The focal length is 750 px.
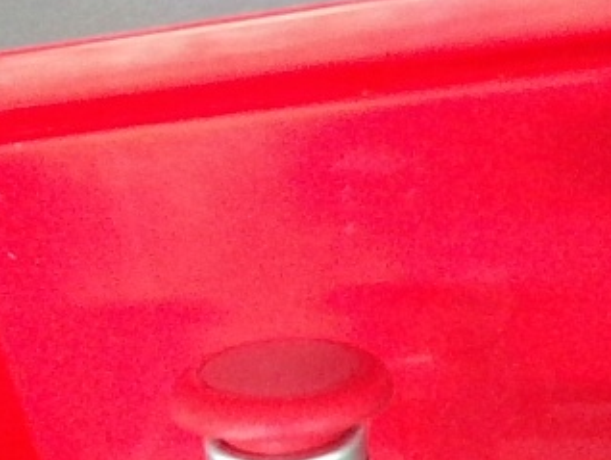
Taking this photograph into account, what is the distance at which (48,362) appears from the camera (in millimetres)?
248

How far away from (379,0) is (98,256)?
114 millimetres

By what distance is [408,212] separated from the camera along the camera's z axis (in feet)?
0.695

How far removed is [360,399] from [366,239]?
89mm

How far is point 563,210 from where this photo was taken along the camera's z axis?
0.203m

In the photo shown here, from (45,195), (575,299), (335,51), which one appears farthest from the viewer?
(45,195)

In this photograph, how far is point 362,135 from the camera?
20.8 centimetres

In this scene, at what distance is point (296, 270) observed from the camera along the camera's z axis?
22.3cm

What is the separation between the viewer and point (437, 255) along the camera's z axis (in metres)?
0.214

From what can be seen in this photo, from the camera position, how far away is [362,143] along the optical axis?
0.209m

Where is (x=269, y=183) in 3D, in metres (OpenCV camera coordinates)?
(-0.010, -0.013, 0.217)

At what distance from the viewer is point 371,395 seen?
0.136m

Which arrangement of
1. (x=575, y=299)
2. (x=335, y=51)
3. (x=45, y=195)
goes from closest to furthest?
1. (x=335, y=51)
2. (x=575, y=299)
3. (x=45, y=195)

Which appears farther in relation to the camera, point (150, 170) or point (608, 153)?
point (150, 170)

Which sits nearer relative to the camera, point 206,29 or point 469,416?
point 206,29

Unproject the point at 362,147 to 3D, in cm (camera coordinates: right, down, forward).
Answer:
(1.6, -2.2, 20.9)

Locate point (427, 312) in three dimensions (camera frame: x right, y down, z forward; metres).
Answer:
(0.037, 0.025, 0.220)

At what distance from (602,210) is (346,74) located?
7.9 cm

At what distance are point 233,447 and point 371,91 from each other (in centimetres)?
10.8

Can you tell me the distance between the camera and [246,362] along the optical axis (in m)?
0.152

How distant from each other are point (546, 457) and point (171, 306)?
128 mm

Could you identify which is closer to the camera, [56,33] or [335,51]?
[335,51]

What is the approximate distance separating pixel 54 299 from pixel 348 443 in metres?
0.143
